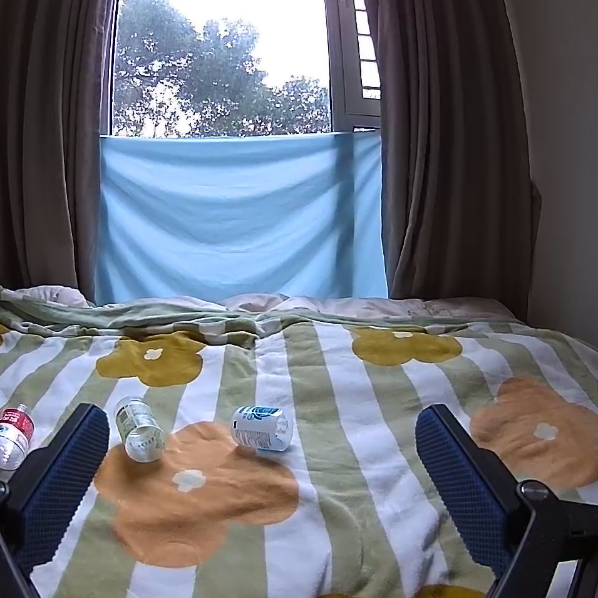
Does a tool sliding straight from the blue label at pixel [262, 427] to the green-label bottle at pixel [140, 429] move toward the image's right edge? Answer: No
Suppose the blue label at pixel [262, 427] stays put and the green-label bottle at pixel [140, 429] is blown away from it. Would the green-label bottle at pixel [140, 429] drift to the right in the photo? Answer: No
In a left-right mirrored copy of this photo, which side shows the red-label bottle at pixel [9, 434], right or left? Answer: Right
